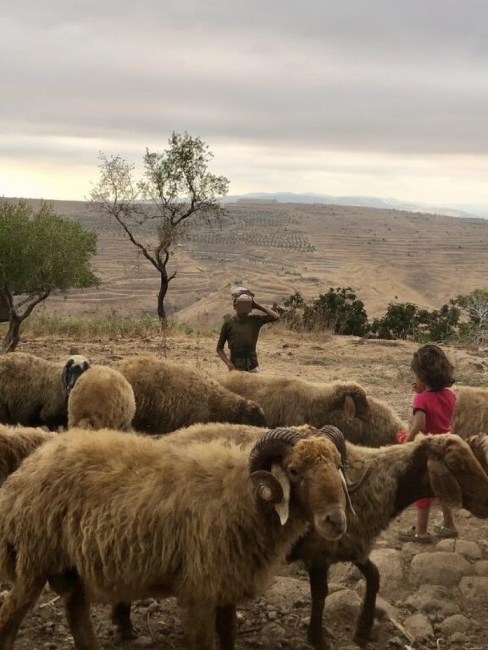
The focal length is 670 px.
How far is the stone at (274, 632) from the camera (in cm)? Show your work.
Edge pixels: (260, 633), (285, 633)
Actual size ≈ 18.8 cm
Size in pixels = 285 - 260 = 25 px
Depth = focal length × actual size / size in pixels = 670 × 18.8 / 25 = 503.8 cm
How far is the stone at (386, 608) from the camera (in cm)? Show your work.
Edge pixels: (375, 610), (398, 610)
Actual size ≈ 18.1 cm
Size in pixels = 398 - 375 = 23 px
Depth = focal length × actual size / size in pixels = 670 × 18.1 / 23 = 527.3 cm
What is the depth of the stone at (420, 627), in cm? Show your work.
Edge pixels: (404, 625), (432, 625)
Actual size ≈ 21.6 cm
Size in pixels = 432 - 404 = 28 px
Depth = focal length × actual size / size in pixels = 670 × 21.6 / 28 = 516.9 cm
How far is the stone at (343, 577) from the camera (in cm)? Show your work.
Edge pixels: (328, 575), (361, 575)
Actual size ≈ 29.3 cm
Size in pixels = 361 - 328 = 33 px
Depth = focal length × actual size / size in pixels = 670 × 29.3 / 33 = 594.9 cm
